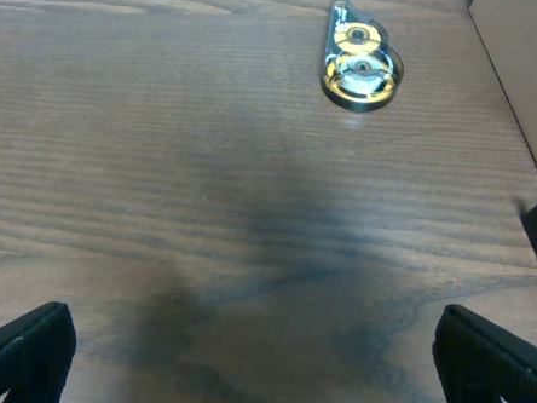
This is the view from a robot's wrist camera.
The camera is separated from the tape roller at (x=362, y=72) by 0.228 m.
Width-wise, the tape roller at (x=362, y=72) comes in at 0.046 m.
